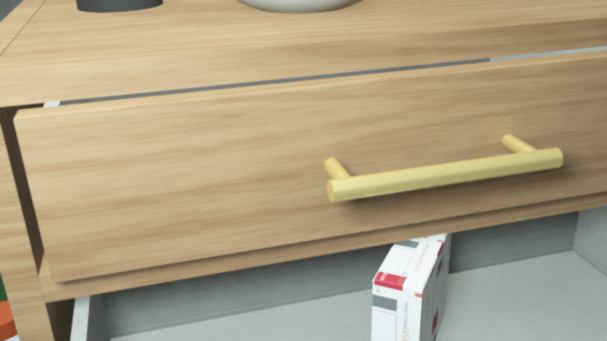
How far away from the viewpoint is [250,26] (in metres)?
0.35

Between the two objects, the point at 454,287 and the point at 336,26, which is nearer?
the point at 336,26

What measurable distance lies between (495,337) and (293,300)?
5.81 inches

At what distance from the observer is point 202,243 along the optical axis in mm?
317

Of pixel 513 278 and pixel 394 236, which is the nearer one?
pixel 394 236

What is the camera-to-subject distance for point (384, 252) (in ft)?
1.51

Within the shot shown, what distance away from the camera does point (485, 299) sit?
456mm

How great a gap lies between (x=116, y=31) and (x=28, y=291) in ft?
0.49

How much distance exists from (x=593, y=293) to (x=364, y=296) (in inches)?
6.89

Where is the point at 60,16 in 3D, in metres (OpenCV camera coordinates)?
(-0.161, -0.102, 0.398)

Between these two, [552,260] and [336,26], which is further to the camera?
[552,260]

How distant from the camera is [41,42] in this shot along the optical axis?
32.1cm

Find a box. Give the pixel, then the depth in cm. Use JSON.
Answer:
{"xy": [411, 290], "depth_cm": 34.1}

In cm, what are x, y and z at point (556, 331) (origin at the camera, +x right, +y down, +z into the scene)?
(17.7, 11.3, 42.0)

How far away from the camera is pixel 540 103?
1.113 feet

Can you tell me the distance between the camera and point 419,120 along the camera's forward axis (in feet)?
1.06

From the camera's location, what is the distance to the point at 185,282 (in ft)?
1.39

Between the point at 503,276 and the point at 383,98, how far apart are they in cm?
24.3
